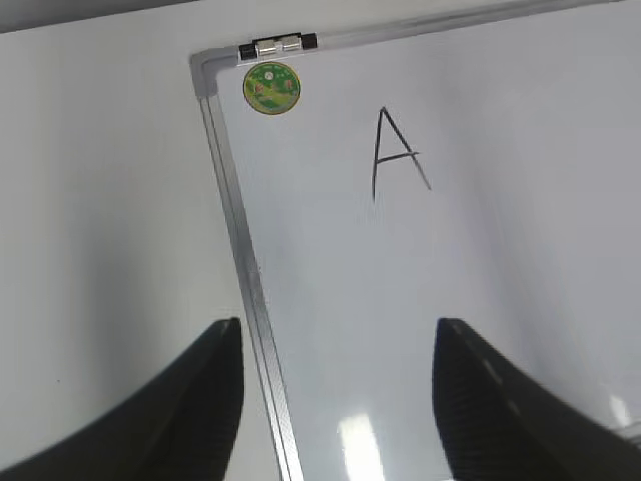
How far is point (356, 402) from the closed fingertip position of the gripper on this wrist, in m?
0.333

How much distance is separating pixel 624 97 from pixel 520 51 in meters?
0.119

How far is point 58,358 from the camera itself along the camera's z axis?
1.356ft

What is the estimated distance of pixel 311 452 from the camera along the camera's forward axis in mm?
417

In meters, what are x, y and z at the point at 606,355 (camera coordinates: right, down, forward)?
(0.264, 0.121, 0.460)

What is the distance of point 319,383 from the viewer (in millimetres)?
429

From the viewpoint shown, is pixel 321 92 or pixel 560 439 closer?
pixel 560 439

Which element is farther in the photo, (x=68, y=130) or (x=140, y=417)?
(x=68, y=130)

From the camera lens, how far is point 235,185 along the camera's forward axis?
0.456 metres

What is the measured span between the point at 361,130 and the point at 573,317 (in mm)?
265

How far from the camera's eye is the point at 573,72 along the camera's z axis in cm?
51.6

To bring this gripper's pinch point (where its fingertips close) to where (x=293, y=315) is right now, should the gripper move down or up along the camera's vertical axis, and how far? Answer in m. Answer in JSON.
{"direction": "down", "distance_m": 0.045}

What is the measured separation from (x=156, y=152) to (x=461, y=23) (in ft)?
1.093

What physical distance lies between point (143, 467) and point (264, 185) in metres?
0.401

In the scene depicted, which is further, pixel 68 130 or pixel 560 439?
pixel 68 130

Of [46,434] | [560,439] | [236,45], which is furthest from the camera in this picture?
[236,45]

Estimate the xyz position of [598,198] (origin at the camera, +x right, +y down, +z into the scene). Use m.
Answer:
(0.274, -0.025, 0.490)

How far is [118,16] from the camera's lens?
0.479 metres

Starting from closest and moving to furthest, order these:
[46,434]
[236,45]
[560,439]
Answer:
1. [560,439]
2. [46,434]
3. [236,45]

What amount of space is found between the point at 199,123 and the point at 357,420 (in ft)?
0.996

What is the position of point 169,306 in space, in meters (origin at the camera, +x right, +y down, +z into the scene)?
(-0.131, 0.071, 0.431)

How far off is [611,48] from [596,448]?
575mm

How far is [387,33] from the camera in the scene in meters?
0.502

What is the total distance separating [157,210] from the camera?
44.6 centimetres

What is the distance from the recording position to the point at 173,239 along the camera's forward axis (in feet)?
1.451

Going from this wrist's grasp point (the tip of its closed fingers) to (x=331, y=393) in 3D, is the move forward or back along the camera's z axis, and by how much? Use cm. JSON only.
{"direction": "forward", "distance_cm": 30.9}

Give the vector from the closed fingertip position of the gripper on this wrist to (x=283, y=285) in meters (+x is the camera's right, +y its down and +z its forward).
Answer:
(-0.036, 0.019, 0.322)
